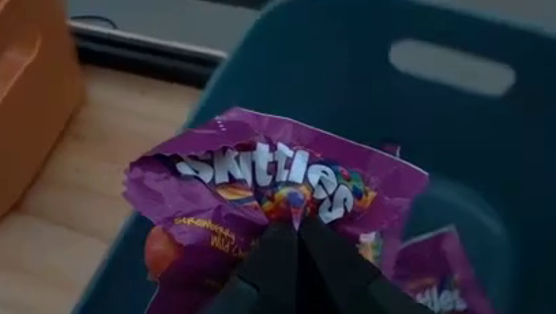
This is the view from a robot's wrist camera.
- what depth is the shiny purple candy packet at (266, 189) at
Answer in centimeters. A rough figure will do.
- Roughly 11 centimeters.
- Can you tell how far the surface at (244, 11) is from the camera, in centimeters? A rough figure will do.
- 155 centimeters or so.
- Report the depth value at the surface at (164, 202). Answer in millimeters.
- Approximately 103 millimeters.
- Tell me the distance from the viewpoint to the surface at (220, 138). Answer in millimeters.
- It's roughly 111 millimeters from the lens.
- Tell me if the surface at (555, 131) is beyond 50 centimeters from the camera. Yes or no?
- no
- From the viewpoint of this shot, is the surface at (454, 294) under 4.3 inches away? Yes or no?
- no
